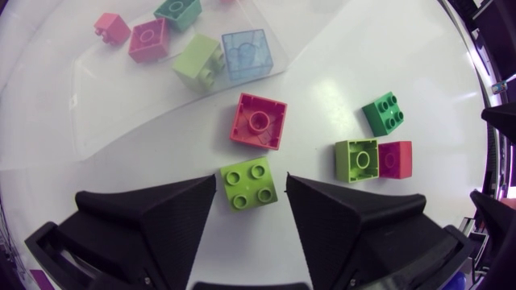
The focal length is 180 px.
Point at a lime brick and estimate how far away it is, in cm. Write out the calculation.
Location: (250, 188)
Edges: (226, 190), (272, 178)
Size in the image = √((272 − 226)² + (190 − 178)²) = 48 px
Physical size ≈ 3.1 cm
Distance from the camera = focal length × physical size ÷ size in the image = 180 × 3.1 ÷ 48 = 11.6 cm
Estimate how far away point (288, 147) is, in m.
0.14
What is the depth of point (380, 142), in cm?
14.3
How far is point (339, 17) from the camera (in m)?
0.16
